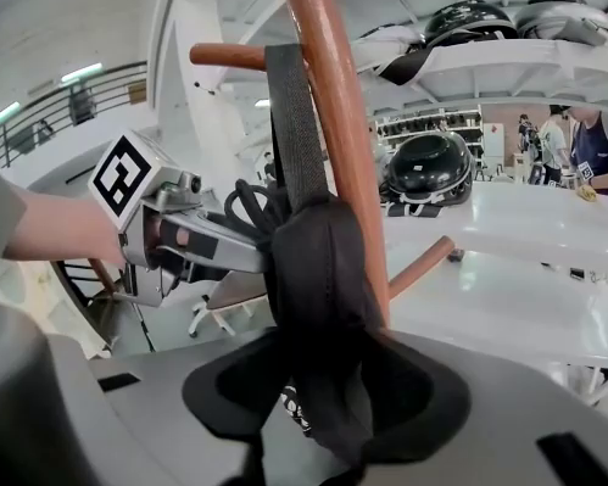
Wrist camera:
Prompt: Is there a coat rack in view?
Response: yes

